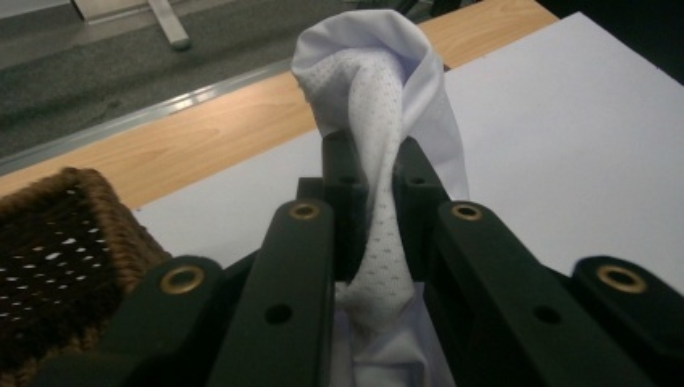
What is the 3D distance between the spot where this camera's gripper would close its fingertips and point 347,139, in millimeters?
13

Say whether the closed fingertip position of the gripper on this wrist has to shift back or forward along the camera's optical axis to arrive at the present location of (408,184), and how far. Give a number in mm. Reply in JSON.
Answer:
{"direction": "back", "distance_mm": 22}

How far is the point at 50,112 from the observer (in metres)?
1.080

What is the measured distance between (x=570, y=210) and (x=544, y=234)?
0.143 feet

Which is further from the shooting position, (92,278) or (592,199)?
(592,199)

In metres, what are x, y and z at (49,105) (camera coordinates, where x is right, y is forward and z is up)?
(-0.920, 1.091, 0.278)

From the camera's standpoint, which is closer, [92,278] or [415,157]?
[415,157]

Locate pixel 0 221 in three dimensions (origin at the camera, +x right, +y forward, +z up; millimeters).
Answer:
(-145, 148, -12)

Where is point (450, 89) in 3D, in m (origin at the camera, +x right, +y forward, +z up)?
(0.119, 0.381, 0.114)

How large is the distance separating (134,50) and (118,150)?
1.170 metres

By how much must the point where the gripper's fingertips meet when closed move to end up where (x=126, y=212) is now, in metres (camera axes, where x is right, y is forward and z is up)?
(-0.113, 0.067, -0.014)

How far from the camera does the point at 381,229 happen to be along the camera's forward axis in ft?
0.290

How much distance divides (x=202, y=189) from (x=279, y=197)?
6.4 centimetres

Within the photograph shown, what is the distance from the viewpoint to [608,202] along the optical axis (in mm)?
329

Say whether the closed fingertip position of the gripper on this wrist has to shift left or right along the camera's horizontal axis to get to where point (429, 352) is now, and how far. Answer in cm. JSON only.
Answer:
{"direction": "right", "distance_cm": 1.9}

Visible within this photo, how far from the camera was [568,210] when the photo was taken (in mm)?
318

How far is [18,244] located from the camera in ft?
0.535

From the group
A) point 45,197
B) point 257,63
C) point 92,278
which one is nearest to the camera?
point 45,197

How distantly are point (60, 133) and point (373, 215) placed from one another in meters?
1.299

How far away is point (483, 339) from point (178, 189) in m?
0.305

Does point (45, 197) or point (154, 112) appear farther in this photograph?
point (154, 112)

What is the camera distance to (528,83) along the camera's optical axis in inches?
15.71

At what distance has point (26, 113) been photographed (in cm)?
106.6

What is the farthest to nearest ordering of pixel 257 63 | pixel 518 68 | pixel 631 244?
pixel 257 63 → pixel 518 68 → pixel 631 244

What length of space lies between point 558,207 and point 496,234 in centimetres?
29.9

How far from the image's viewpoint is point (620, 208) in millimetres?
326

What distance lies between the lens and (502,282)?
59 mm
